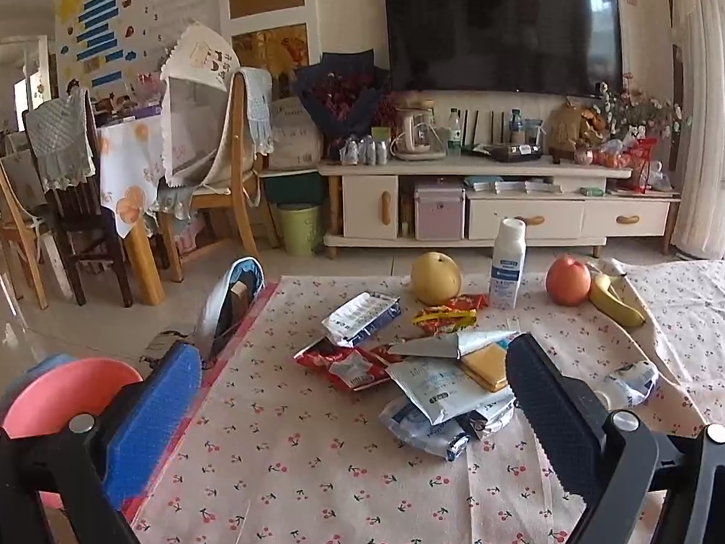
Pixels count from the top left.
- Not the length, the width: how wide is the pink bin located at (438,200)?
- ~214 millimetres
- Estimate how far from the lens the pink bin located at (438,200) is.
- ~1566 millimetres
